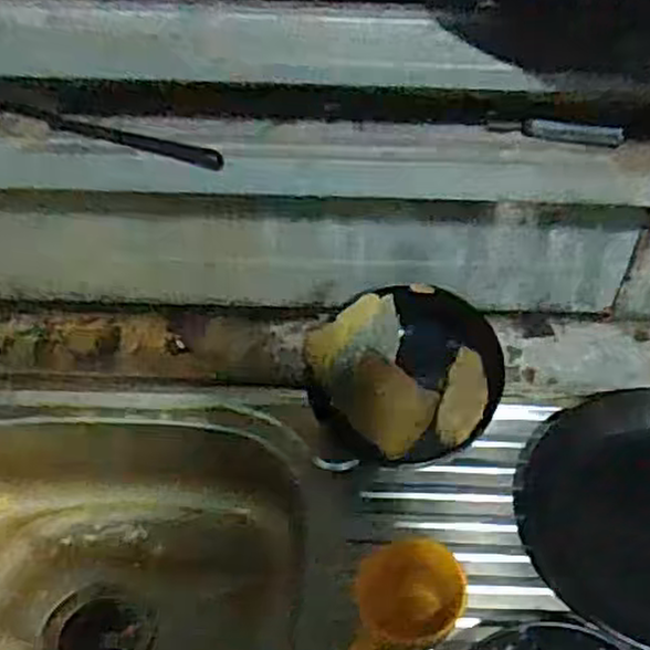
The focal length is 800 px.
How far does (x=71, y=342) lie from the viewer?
0.829 metres

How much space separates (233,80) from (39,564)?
52.3 cm

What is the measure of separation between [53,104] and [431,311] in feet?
1.137

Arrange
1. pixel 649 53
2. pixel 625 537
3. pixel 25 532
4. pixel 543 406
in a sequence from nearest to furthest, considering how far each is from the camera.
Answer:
pixel 649 53, pixel 625 537, pixel 543 406, pixel 25 532

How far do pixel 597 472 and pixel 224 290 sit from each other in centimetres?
40.5

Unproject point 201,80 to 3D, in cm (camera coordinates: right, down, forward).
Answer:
(-7.5, -15.2, 55.1)

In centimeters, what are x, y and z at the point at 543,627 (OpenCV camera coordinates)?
(16.9, 23.4, 57.7)

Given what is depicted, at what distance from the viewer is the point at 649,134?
0.542m

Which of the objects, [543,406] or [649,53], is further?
[543,406]

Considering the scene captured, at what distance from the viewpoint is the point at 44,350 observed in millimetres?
826

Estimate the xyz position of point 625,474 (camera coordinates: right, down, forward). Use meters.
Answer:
(0.263, 0.130, 0.660)

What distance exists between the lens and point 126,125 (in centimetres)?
59.9

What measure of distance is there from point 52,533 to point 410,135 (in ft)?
1.772

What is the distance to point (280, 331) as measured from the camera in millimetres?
817

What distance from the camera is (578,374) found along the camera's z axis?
0.755 metres

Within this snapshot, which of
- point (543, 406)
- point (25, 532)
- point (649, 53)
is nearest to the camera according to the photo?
point (649, 53)

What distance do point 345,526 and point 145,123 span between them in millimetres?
377

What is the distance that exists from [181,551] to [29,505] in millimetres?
163

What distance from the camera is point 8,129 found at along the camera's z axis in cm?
61.8

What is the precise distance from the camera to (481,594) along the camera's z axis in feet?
2.105

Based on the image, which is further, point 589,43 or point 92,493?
point 92,493

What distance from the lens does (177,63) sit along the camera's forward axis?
0.539 m

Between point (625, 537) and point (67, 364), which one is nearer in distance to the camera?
point (625, 537)
